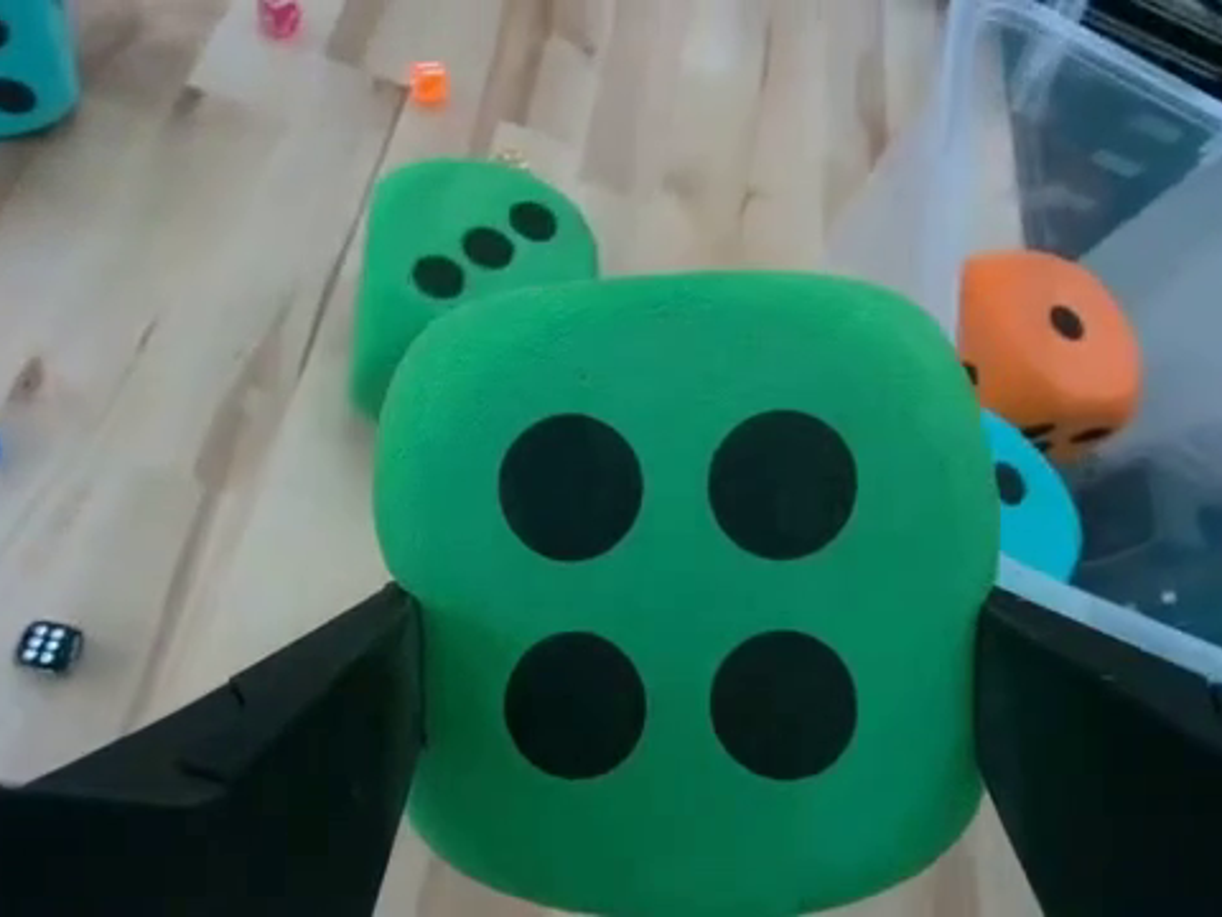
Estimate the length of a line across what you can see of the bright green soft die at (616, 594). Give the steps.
Physical size ~ 6.7 cm
Edge pixels: (413, 594), (986, 594)
Apparent size = 986 - 413 = 573 px
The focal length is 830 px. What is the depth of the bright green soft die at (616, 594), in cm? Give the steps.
Distance = focal length * physical size / apparent size = 830 * 6.7 / 573 = 9.7 cm
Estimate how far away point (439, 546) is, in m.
0.098
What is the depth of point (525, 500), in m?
0.098
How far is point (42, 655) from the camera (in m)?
0.244
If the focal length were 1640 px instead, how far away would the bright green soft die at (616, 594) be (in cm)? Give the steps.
Distance = focal length * physical size / apparent size = 1640 * 6.7 / 573 = 19.2 cm
